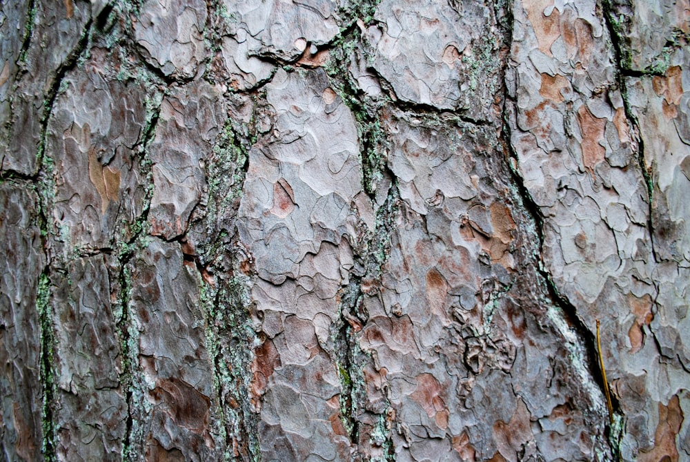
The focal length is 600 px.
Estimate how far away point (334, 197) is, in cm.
34.3
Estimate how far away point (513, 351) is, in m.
0.341
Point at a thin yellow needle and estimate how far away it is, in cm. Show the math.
Position in the image: (604, 374)
Edge pixels: (597, 320), (612, 424)
Size in pixels = √((612 - 597)² + (424 - 320)²) = 105 px
Physical size ≈ 6.0 cm
Depth = focal length × physical size / size in pixels = 600 × 6.0 / 105 = 34.3 cm
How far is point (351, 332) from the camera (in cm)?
34.2
